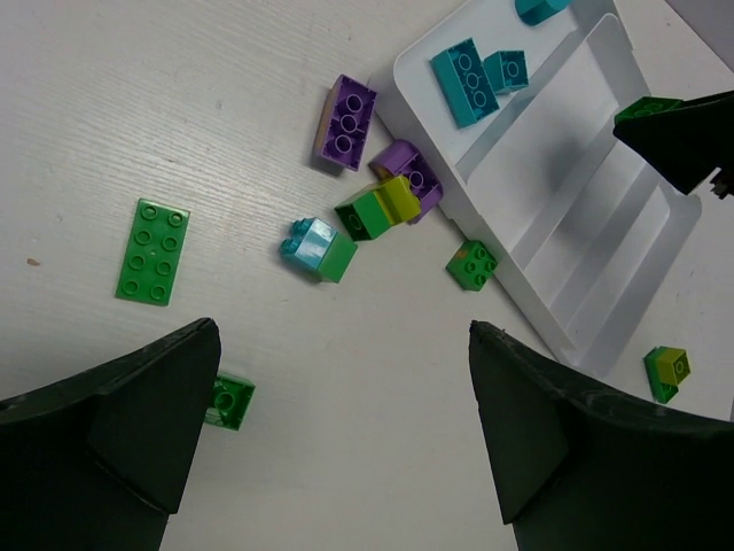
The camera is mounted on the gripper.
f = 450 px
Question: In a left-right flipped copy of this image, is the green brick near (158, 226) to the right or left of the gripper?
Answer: right

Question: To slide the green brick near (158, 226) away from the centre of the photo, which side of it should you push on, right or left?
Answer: right

